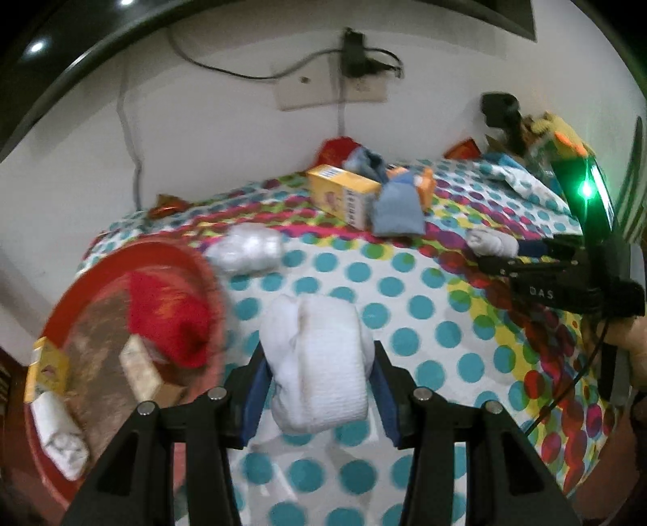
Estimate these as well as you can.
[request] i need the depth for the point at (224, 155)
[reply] 13.4 inches
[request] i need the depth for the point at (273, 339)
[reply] 3.7 inches
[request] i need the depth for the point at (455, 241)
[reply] 9.7 inches
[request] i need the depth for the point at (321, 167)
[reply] 11.2 inches
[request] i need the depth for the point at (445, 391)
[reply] 5.8 inches
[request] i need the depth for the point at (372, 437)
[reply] 5.3 inches
